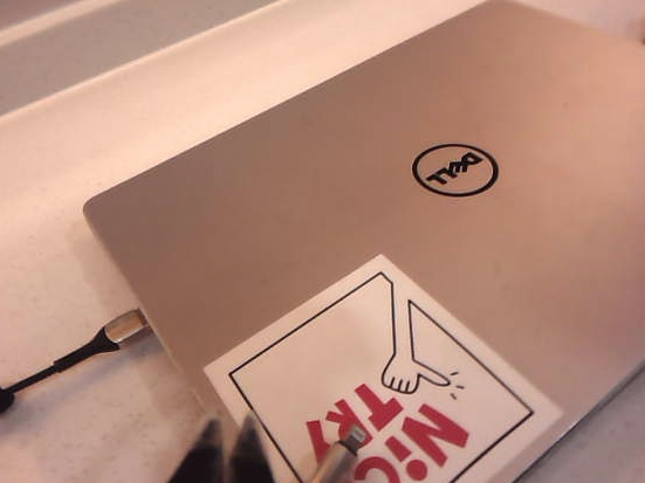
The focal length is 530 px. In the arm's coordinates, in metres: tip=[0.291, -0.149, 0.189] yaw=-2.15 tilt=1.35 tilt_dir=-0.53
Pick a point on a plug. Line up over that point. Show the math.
Plug: at (125, 326)
Going straight down, the gripper lands: below the image
Gap right in the image ≈ -0.077 m
Gap up in the image ≈ 0.099 m
Image right, in the arm's axes = (cos(yaw), sin(yaw)) = (cos(-2.15), sin(-2.15)) = (-0.547, -0.837)
Image up, in the arm's axes = (-sin(yaw), cos(yaw)) = (0.837, -0.547)
Move = gap right × image right + gap up × image up = -0.077 × (-0.547, -0.837) + 0.099 × (0.837, -0.547) = (0.125, 0.010) m
New position = tip + move = (0.291, -0.149) + (0.125, 0.010) = (0.416, -0.139) m
Length of the move = √(0.125² + 0.010²) = 0.125 m
Lined up before the move (within 0.02 m)? 0.125 ≥ 0.02, so no
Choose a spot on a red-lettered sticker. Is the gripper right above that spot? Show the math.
Red-lettered sticker: at (388, 412)
Going straight down, the gripper lands: below the image
Gap right in the image ≈ 0.031 m
Gap up in the image ≈ 0.050 m
Image right, in the arm's axes = (cos(yaw), sin(yaw)) = (cos(-2.15), sin(-2.15)) = (-0.547, -0.837)
Image up, in the arm's axes = (-sin(yaw), cos(yaw)) = (0.837, -0.547)
Move = gap right × image right + gap up × image up = 0.031 × (-0.547, -0.837) + 0.050 × (0.837, -0.547) = (0.025, -0.053) m
New position = tip + move = (0.291, -0.149) + (0.025, -0.053) = (0.316, -0.202) m
Length of the move = √(0.025² + (-0.053)²) = 0.059 m
Lined up (within 0.02 m)? 0.059 ≥ 0.02, so no
